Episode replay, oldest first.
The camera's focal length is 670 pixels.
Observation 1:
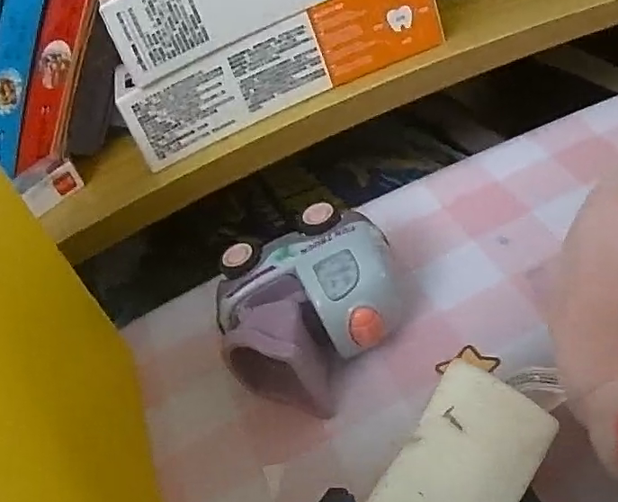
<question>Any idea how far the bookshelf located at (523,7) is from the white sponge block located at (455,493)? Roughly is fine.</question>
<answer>261mm</answer>
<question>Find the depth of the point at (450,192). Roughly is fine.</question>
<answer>276mm</answer>
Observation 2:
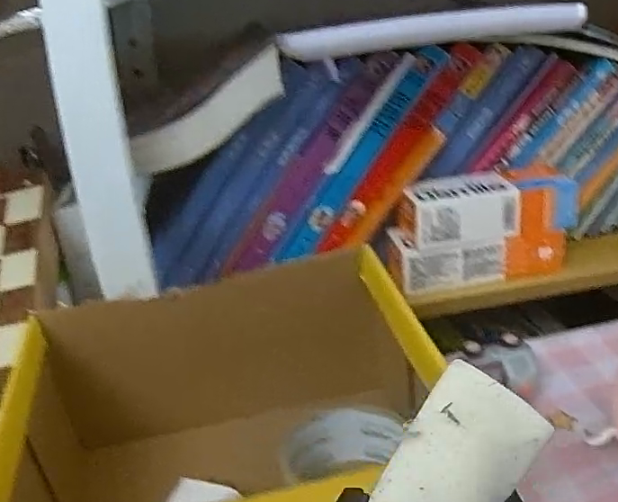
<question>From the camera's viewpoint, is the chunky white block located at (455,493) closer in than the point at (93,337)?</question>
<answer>Yes</answer>
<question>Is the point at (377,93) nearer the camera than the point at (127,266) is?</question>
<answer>No</answer>
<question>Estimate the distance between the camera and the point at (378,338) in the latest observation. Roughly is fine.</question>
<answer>464mm</answer>
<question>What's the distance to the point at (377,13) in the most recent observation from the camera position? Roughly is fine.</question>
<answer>679mm</answer>
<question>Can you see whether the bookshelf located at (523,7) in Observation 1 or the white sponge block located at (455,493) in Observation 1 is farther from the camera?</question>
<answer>The bookshelf</answer>
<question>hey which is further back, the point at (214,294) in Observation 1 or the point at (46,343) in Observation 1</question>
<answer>The point at (214,294) in Observation 1</answer>
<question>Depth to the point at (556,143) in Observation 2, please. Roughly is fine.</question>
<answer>567mm</answer>
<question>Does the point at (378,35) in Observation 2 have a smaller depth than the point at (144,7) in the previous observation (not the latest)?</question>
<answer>No</answer>
